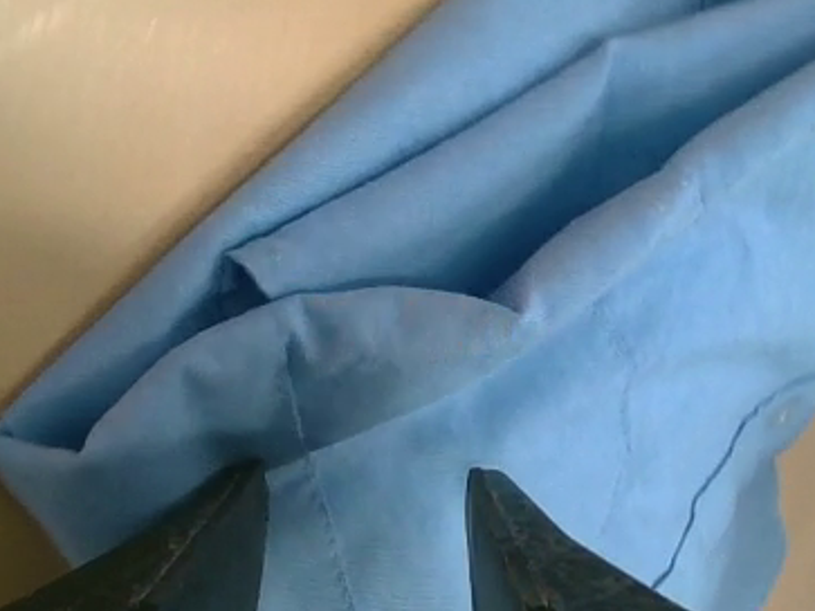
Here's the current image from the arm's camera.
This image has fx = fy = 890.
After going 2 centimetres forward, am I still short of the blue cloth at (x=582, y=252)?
Yes
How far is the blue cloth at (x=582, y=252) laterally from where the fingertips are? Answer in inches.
1.6 inches to the right
